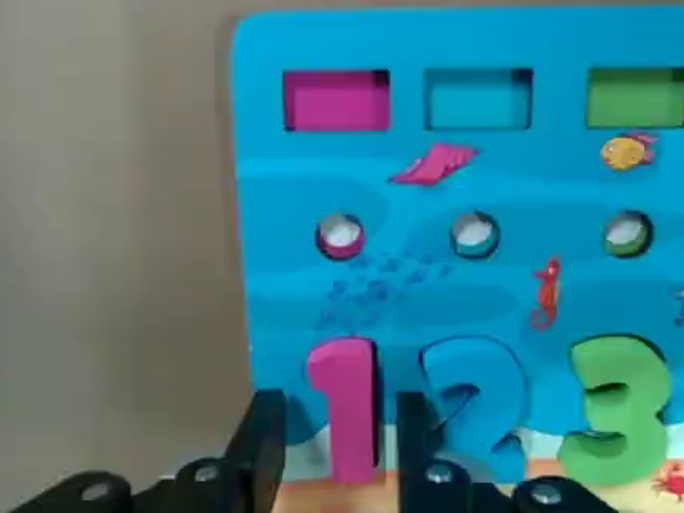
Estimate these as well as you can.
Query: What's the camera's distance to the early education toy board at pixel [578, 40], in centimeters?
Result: Looks like 14.3 cm.
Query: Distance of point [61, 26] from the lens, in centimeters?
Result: Point [61, 26] sits about 15.2 cm away.
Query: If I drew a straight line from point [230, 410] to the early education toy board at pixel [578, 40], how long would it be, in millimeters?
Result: Straight line: 136 mm.
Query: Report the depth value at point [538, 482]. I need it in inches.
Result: About 4.1 in from the camera.
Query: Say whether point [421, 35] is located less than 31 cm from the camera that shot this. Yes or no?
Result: Yes.
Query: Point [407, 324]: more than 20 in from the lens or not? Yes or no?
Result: No.
